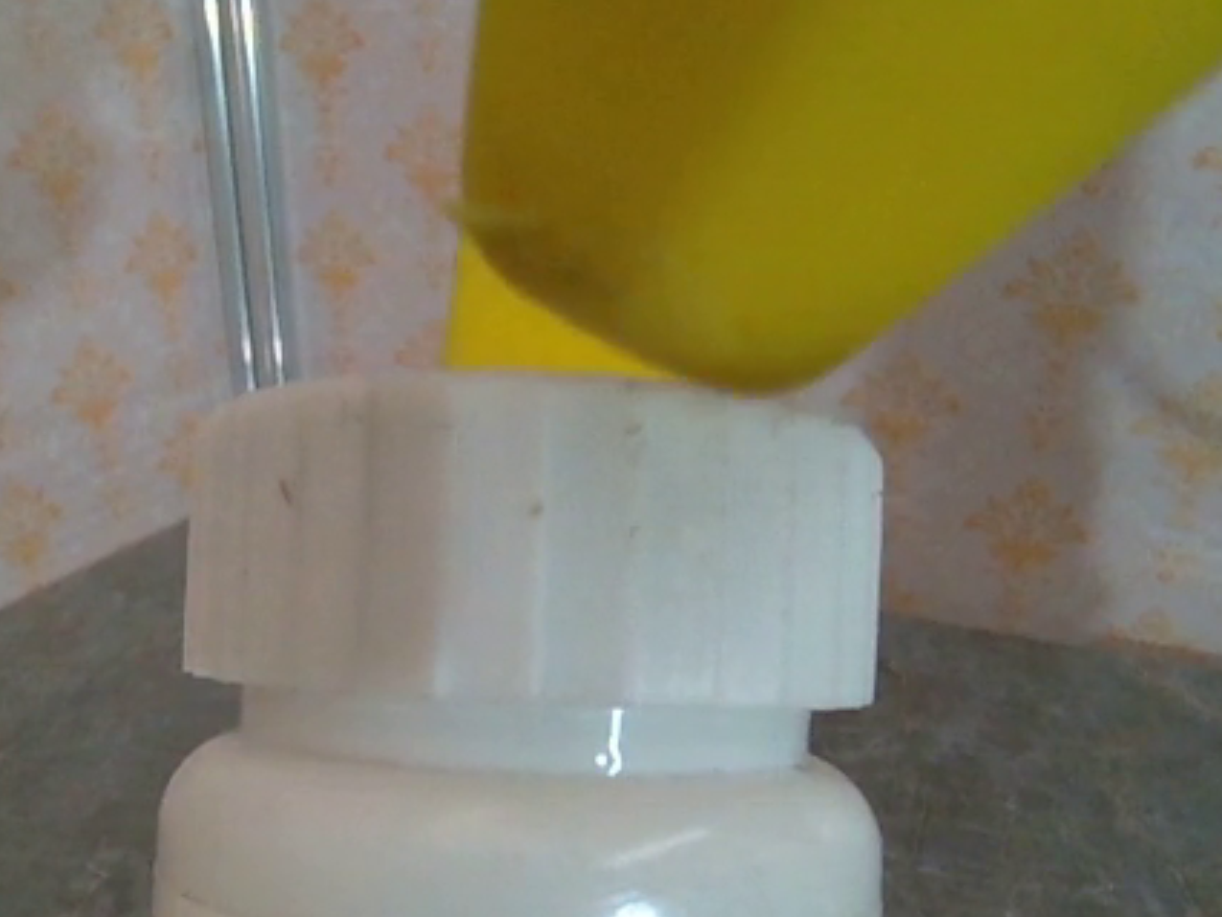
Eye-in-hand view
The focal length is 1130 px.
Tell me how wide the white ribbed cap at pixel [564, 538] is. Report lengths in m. 0.015 m
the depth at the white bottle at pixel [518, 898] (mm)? 50 mm
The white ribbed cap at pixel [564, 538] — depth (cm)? 5.1 cm
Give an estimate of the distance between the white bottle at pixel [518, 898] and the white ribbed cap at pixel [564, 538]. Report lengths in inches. 0.6 in
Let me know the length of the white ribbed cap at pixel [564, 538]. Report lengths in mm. 38 mm
